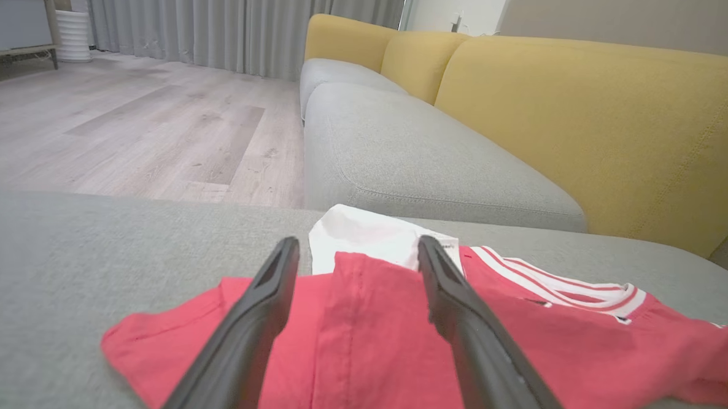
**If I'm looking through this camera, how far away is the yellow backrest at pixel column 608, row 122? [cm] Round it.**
66 cm

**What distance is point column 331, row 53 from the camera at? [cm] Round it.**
248 cm

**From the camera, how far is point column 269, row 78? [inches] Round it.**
126 in

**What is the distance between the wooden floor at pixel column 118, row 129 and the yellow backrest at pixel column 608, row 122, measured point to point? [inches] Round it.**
70 in

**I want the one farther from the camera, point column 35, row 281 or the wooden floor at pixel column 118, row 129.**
The wooden floor at pixel column 118, row 129

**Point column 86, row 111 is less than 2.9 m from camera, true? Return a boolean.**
True

